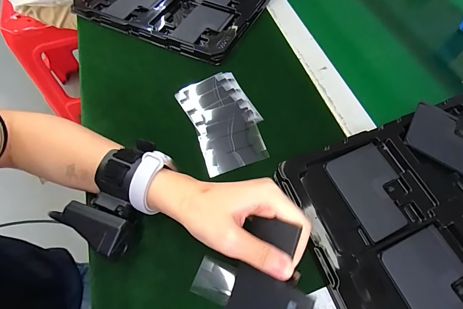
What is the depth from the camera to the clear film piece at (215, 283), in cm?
26.4
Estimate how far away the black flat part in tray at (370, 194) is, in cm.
30.3
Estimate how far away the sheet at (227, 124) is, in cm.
36.1
